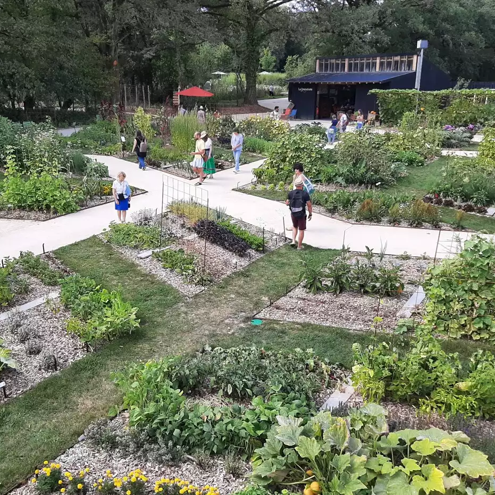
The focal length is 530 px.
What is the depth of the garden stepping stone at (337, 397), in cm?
518.8
